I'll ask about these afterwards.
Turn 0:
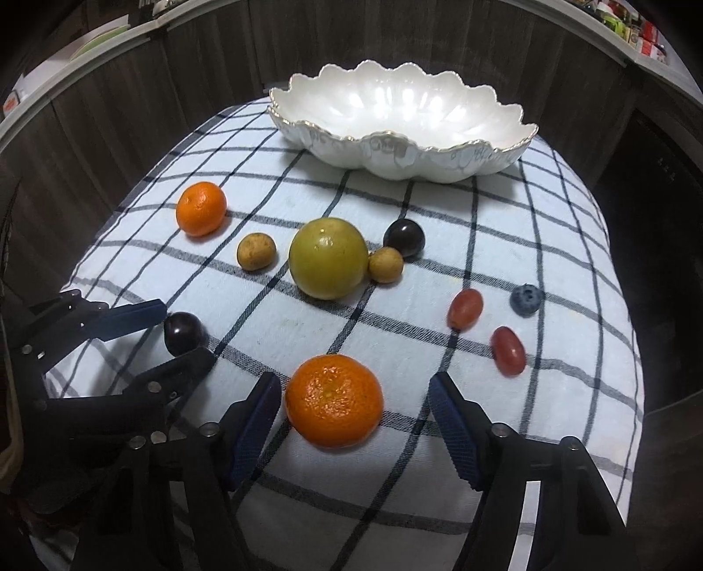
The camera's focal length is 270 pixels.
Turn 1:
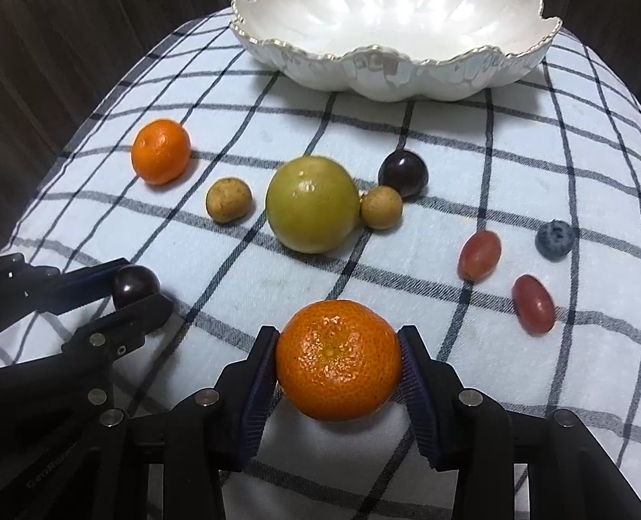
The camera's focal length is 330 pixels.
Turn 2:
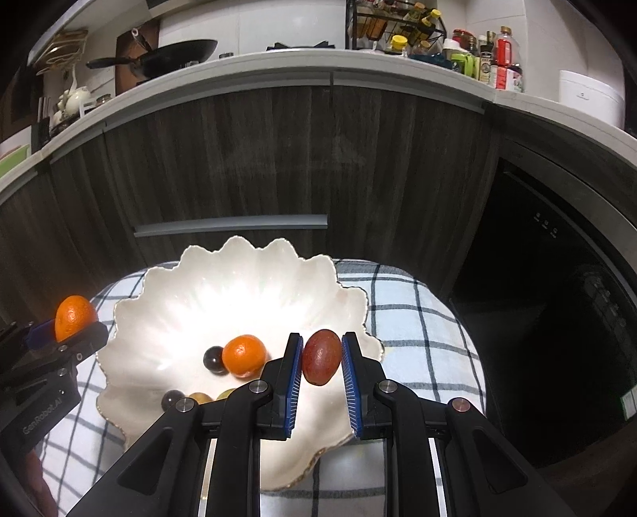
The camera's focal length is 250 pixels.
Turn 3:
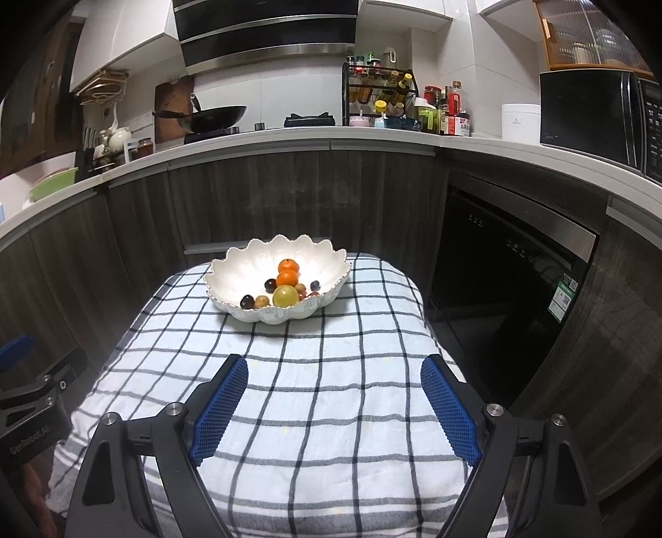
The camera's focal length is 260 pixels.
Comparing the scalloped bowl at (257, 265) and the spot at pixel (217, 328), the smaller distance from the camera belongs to the spot at pixel (217, 328).
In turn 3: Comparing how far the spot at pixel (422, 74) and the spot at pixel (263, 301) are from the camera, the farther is the spot at pixel (422, 74).
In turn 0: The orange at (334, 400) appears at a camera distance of 105 mm.
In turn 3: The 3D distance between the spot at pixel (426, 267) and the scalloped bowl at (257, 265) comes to 672 mm.
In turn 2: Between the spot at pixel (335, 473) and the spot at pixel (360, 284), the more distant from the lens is the spot at pixel (360, 284).
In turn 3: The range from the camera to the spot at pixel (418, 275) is 980 mm.
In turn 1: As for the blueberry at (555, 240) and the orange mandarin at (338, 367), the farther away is the blueberry.
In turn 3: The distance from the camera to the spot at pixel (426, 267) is 963 mm.
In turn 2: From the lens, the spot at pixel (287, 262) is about 289 mm away.
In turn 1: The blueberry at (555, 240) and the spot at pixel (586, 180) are 72 mm apart.
